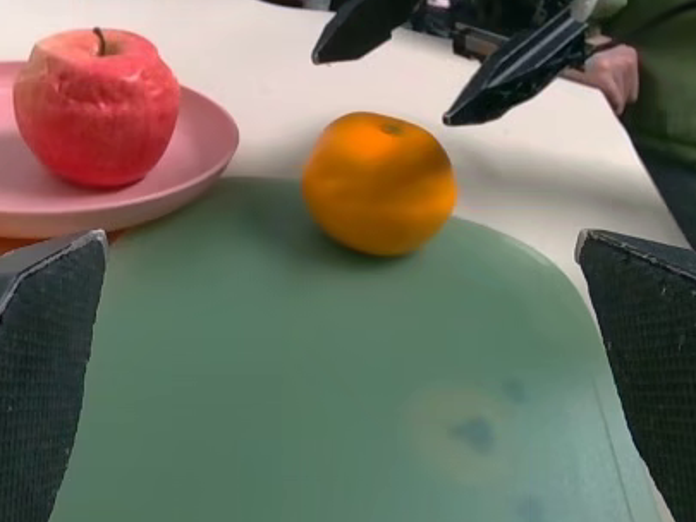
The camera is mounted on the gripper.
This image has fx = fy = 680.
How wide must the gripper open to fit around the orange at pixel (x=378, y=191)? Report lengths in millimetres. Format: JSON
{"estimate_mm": 70}

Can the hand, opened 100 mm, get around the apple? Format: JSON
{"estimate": true}

